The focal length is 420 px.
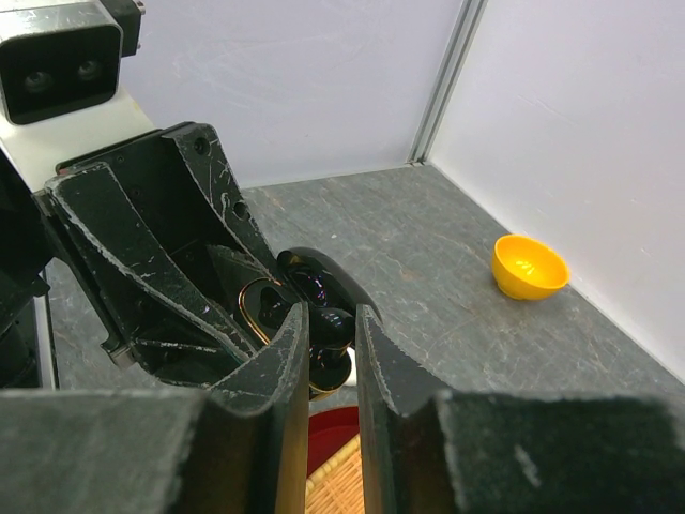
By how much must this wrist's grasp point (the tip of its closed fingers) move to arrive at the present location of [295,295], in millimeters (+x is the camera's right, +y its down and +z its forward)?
(-16, -6, 21)

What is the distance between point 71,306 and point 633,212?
75.9 cm

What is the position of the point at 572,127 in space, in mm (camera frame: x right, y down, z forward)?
(370, -208, 662)

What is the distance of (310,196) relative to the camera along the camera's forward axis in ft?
2.35

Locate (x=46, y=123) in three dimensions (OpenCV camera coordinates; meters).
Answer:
(-0.115, -0.052, 0.161)

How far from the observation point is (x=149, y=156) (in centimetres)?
17.7

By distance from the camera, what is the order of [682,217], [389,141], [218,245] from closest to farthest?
[218,245]
[682,217]
[389,141]

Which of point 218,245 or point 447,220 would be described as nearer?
point 218,245

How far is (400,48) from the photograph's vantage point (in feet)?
2.46

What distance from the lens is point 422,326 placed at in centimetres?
54.9

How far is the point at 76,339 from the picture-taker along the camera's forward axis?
0.43 meters

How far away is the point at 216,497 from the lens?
0.127 ft

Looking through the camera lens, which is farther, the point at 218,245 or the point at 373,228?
the point at 373,228

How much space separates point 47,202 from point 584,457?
182mm

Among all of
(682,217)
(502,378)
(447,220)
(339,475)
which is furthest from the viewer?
(447,220)

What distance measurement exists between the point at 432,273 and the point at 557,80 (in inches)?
14.75

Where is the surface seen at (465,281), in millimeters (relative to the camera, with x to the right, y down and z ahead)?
(189, 35, 634)

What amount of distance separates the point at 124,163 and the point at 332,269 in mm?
96

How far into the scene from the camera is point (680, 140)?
54.8cm

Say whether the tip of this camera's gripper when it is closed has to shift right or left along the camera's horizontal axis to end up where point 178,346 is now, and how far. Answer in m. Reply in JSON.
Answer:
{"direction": "left", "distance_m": 0.068}

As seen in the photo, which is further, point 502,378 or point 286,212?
point 286,212

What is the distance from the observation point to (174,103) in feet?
2.03

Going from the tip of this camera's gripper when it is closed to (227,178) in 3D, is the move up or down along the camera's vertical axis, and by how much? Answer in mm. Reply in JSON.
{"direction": "up", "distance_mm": 57}

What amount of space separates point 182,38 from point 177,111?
105mm

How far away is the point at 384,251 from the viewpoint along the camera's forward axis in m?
0.65

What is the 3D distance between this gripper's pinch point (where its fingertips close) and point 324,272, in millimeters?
21

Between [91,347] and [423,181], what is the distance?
2.081 ft
